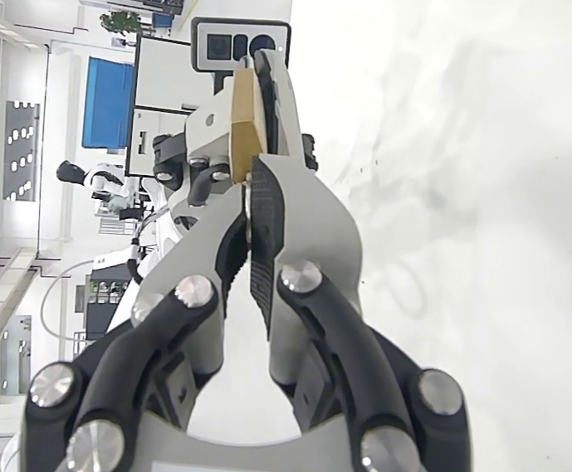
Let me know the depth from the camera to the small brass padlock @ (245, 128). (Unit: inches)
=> 5.4
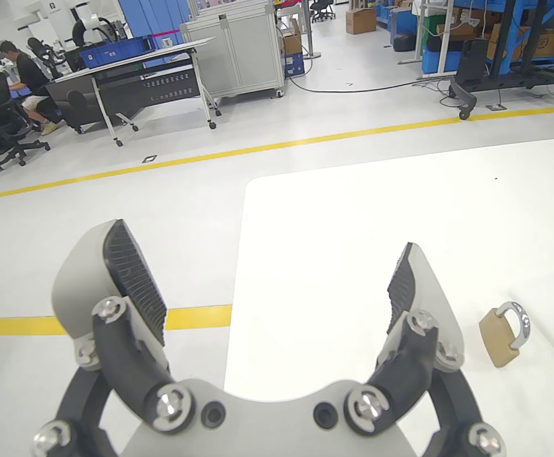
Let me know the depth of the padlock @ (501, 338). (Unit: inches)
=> 9.1
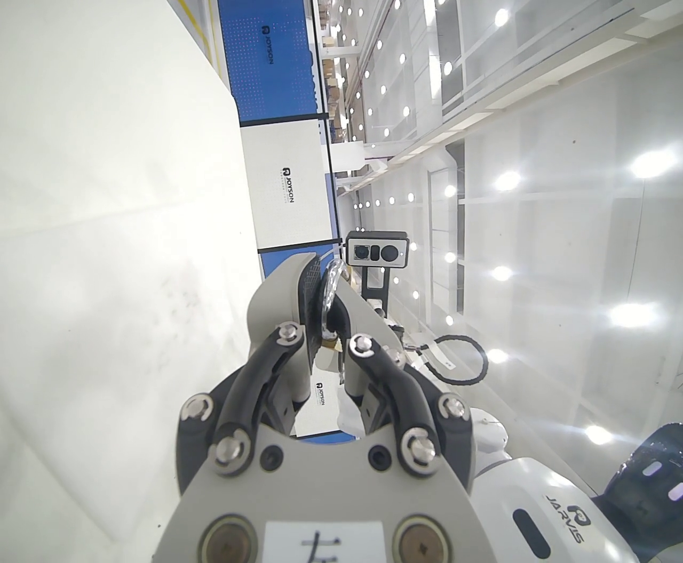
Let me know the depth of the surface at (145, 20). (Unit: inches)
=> 9.1
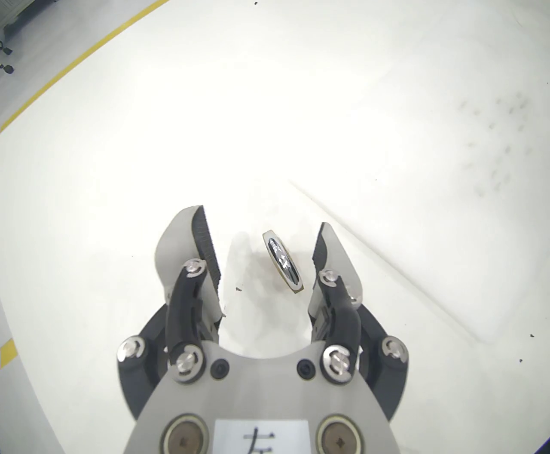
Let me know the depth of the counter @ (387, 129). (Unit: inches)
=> 6.8
